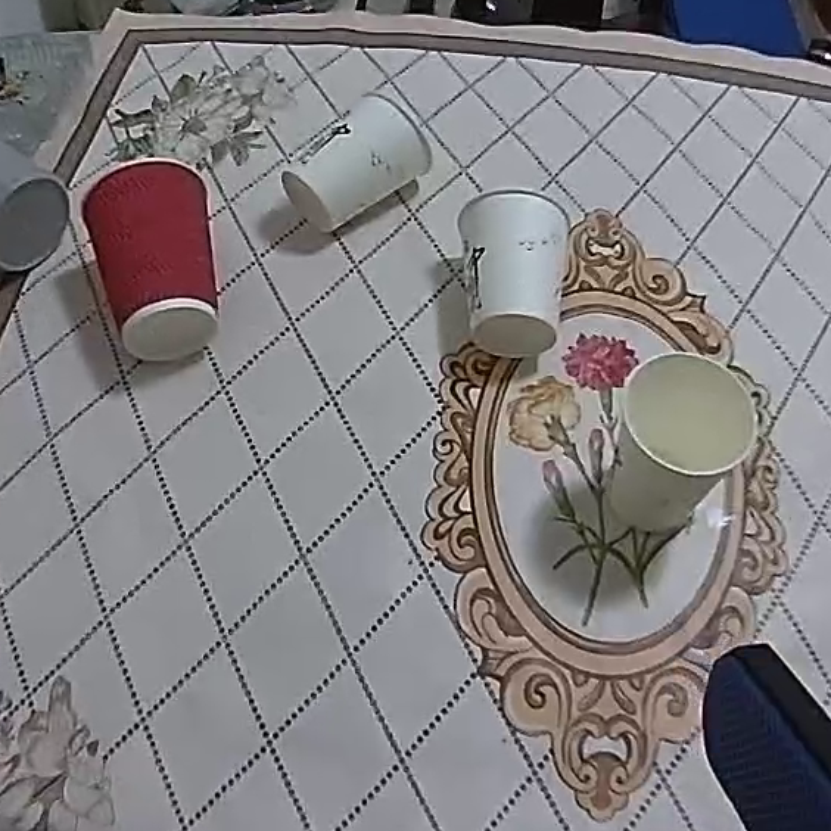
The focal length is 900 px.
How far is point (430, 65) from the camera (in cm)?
73.2
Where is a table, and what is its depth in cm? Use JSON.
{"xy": [174, 566], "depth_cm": 49.0}
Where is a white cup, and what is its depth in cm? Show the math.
Pixel: (510, 271)
Endpoints: (513, 189), (513, 358)
Size in the image = 358 - 189 = 169 px
Physical size ≈ 10.4 cm
Distance = focal length × physical size / size in the image = 900 × 10.4 / 169 = 55.4 cm
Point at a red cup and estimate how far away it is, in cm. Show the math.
Pixel: (152, 260)
Endpoints: (138, 160), (162, 363)
Size in the image = √((162 - 138)² + (363 - 160)²) = 204 px
Physical size ≈ 13.0 cm
Distance = focal length × physical size / size in the image = 900 × 13.0 / 204 = 57.4 cm
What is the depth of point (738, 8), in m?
1.60
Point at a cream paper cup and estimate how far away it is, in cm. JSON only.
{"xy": [679, 441], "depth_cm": 41.9}
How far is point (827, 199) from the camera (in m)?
0.62
